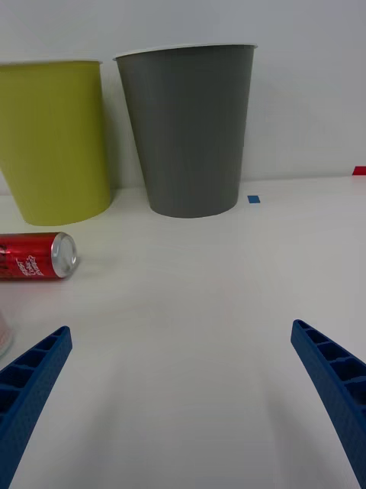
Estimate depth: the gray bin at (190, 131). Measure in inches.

15.9

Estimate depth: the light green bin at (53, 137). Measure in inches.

16.5

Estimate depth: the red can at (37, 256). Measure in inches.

12.8

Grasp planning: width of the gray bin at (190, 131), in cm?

16.8

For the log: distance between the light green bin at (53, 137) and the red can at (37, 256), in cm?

19.0

